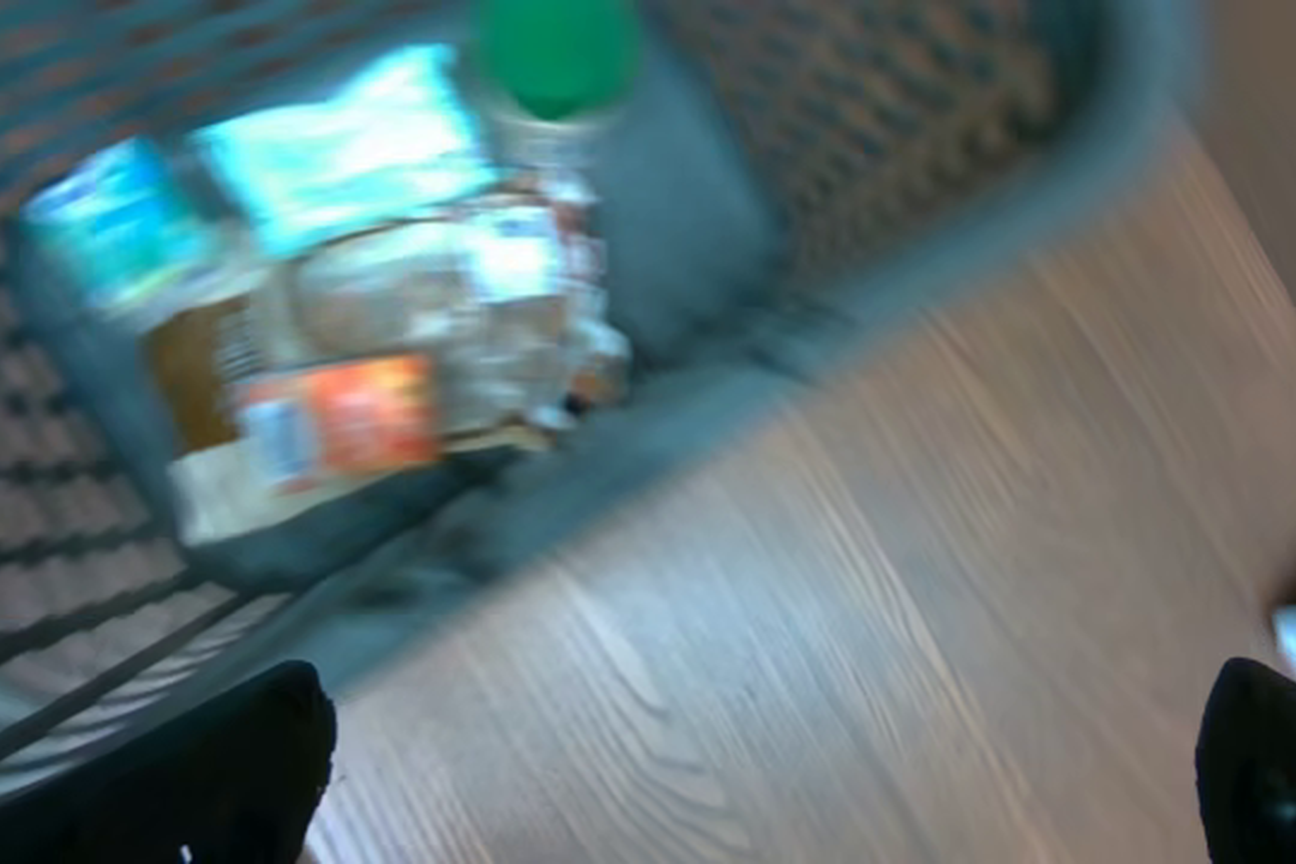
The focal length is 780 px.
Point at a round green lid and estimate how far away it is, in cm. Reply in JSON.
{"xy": [558, 46], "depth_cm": 35.9}
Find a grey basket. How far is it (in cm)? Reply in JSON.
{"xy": [862, 142], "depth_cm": 35.5}
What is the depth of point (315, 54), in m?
0.390
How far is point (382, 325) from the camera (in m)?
0.384
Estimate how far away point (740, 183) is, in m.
0.450
